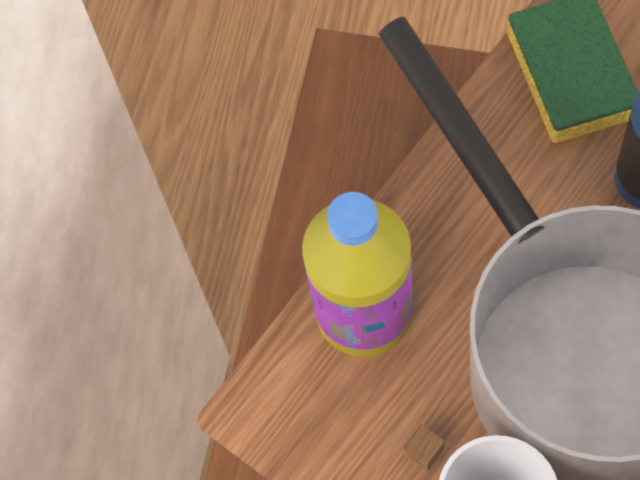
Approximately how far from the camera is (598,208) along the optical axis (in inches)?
35.50

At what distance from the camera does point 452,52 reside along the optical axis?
3.497 feet

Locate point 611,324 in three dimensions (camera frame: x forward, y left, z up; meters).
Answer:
(0.965, -0.203, -0.059)

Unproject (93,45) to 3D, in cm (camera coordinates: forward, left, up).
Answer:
(119.1, 19.4, 16.7)

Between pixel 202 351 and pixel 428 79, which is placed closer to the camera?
pixel 428 79

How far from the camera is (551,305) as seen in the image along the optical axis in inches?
38.34

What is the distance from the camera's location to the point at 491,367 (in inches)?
37.76

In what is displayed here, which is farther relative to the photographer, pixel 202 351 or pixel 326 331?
pixel 202 351

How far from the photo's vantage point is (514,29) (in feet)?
3.41

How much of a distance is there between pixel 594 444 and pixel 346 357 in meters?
0.18

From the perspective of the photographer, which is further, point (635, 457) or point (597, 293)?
point (597, 293)

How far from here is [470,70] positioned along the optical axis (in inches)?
41.67

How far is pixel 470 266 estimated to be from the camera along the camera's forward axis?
3.262 feet

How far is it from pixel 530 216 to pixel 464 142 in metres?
0.07

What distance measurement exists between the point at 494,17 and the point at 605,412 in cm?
132.4

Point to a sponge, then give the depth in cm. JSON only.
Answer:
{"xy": [572, 67], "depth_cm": 102.3}

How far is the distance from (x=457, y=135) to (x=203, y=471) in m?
1.11

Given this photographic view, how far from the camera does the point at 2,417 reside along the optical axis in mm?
1121

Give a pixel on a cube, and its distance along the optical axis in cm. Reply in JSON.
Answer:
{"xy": [423, 447], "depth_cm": 92.4}
